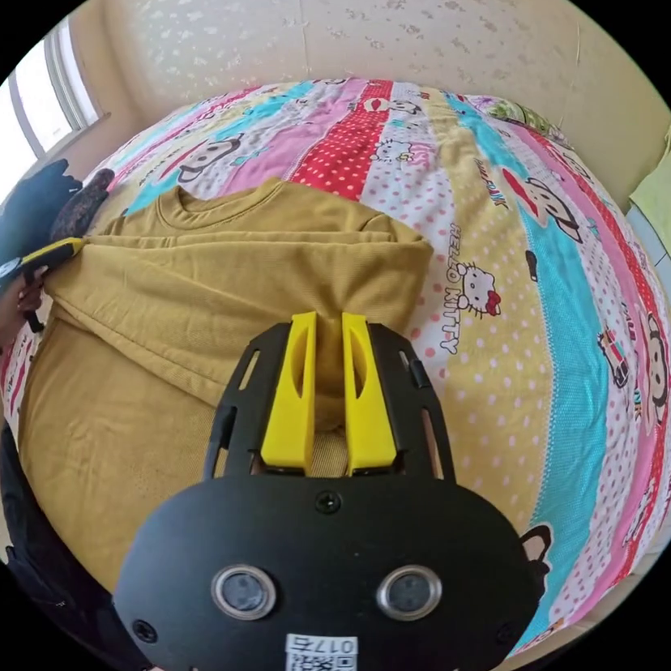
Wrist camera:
1. depth of pixel (472, 350)
No need to be exact.
172 millimetres.
2. Where along the depth axis is pixel (398, 306), counting from the camera? No need to be exact.
157 millimetres.
3. Could you estimate how far pixel (193, 168) is from the camera? No need to be exact.
323 millimetres.
